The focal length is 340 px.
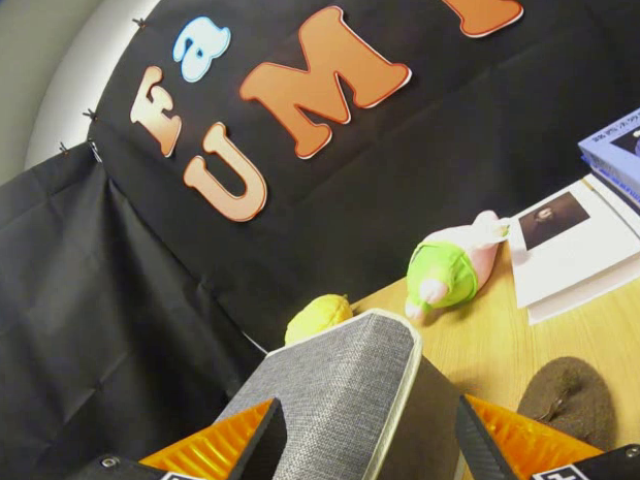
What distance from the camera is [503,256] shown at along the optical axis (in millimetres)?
505

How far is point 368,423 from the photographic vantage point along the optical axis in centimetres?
18.1

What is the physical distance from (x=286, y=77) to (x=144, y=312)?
3.193ft

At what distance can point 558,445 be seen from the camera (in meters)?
0.069

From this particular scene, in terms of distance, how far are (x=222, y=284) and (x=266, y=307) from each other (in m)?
0.202

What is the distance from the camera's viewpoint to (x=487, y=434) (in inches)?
3.51

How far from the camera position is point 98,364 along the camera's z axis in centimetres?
89.6

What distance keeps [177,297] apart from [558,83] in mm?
1347

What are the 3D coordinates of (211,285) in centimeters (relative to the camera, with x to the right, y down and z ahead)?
(-42.7, 19.4, 125.9)

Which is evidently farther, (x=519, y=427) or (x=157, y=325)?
(x=157, y=325)

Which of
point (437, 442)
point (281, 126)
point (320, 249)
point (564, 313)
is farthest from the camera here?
point (320, 249)

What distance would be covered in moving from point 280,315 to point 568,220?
975 mm

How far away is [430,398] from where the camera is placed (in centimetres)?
23.6

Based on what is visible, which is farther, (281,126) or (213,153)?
(213,153)

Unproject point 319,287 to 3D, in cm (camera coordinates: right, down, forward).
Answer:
(-0.3, 16.4, 101.6)

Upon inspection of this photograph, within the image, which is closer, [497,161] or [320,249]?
[497,161]

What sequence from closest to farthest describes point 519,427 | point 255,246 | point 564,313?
point 519,427
point 564,313
point 255,246

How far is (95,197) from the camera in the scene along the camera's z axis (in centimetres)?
117.9

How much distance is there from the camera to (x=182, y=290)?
3.882ft

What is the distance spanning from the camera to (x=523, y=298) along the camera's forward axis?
1.083 feet

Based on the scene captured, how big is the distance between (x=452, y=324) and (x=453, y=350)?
2.47 inches

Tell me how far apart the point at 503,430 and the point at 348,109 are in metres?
0.753

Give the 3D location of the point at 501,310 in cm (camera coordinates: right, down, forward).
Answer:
(24.2, 10.7, 39.9)
